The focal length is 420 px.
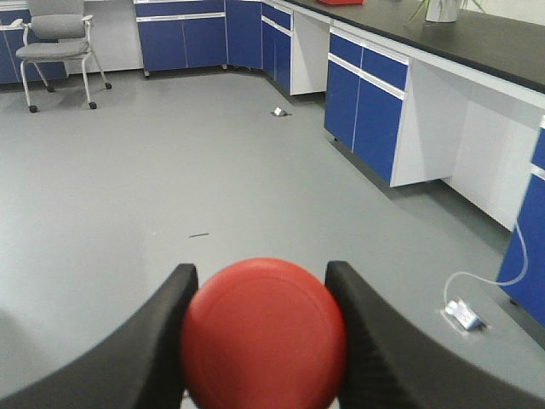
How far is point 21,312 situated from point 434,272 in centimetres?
150.5

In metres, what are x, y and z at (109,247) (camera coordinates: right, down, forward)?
(-0.646, 0.262, 1.784)

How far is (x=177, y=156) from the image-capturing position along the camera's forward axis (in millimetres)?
2537

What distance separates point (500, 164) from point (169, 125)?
6.729 ft

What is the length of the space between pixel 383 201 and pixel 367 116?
433mm

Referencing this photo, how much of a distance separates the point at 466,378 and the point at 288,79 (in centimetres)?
330.9

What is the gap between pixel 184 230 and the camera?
187.1cm

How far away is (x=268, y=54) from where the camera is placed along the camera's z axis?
12.008ft

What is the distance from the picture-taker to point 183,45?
388.6 cm

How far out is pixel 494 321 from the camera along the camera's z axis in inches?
54.98

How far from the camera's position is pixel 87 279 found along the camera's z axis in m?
1.61

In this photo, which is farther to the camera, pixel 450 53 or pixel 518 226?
pixel 450 53

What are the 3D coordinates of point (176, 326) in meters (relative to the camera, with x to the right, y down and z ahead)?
(-0.020, 0.032, 0.097)

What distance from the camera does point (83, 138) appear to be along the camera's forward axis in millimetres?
2796

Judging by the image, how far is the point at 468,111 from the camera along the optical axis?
1.90 metres

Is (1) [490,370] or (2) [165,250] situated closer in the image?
(1) [490,370]

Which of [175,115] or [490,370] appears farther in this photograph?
[175,115]

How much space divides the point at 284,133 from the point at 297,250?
1226 mm

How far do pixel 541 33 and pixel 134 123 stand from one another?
7.998 feet

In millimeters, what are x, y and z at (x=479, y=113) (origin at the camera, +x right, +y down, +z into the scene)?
(945, -312, 1837)

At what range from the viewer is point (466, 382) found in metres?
0.07

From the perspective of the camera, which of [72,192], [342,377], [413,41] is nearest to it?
[342,377]

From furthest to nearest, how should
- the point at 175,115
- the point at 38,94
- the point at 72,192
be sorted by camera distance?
the point at 38,94
the point at 175,115
the point at 72,192
